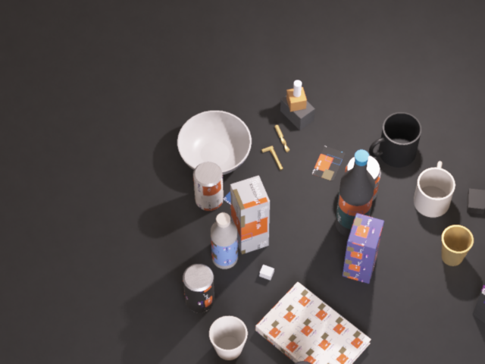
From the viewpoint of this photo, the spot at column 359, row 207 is 2.70 metres away.
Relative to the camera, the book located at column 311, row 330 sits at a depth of 2.68 metres.
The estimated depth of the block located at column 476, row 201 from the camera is 2.84 metres.
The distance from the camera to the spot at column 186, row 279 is 2.64 metres.
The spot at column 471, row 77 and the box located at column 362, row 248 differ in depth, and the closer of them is the box located at column 362, row 248.
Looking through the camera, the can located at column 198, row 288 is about 2.63 metres away.
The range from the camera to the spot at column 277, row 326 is 2.69 metres.
